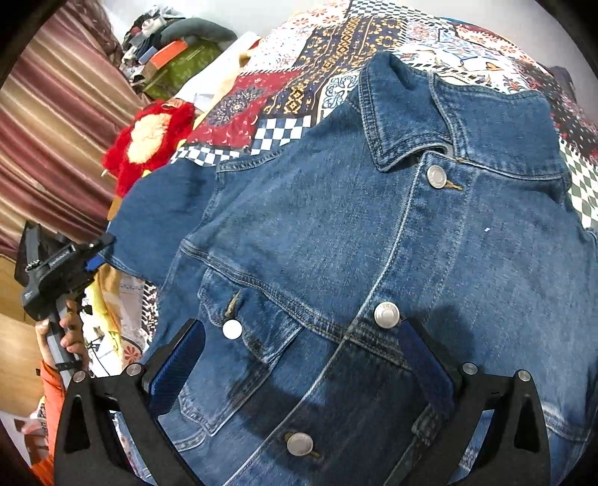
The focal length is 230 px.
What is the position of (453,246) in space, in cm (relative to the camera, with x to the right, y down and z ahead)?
(9.9, -0.3, 12.6)

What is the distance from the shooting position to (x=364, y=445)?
0.102 m

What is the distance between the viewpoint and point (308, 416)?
0.395 feet

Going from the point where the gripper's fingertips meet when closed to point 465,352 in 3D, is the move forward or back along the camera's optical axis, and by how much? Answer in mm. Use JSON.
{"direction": "back", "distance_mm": 24}

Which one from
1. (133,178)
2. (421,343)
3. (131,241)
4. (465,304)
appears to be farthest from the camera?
(133,178)

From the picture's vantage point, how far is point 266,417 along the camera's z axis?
126 mm

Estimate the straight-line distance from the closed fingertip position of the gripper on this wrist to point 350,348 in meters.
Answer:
0.037

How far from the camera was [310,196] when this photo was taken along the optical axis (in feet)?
0.601

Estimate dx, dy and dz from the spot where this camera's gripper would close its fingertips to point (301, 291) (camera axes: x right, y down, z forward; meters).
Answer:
(-0.001, -0.009, 0.030)

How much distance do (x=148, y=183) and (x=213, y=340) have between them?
0.264 meters

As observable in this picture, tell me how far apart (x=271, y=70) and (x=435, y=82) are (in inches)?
13.57

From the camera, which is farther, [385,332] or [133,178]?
[133,178]

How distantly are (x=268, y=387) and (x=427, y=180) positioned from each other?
0.179 metres

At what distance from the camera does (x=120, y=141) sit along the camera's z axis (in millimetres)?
423

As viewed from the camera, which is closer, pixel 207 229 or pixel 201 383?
pixel 201 383

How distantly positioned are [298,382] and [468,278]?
5.10 inches

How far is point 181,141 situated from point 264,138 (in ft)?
0.969

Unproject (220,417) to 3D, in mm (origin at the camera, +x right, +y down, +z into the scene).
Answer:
(-63, 129, 137)

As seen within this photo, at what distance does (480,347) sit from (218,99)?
21.51 inches

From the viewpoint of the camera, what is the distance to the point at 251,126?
0.924 ft

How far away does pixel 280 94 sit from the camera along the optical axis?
264 mm

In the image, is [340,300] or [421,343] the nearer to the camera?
[421,343]

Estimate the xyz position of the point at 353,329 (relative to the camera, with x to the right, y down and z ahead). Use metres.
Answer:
(0.032, 0.047, 0.134)

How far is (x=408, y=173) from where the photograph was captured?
0.476 feet

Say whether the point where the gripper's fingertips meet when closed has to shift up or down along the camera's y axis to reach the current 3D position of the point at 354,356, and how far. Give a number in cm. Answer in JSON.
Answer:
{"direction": "down", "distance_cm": 2.8}

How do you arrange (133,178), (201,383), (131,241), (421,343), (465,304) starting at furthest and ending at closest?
(133,178) → (131,241) → (201,383) → (465,304) → (421,343)

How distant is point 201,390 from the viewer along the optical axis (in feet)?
0.555
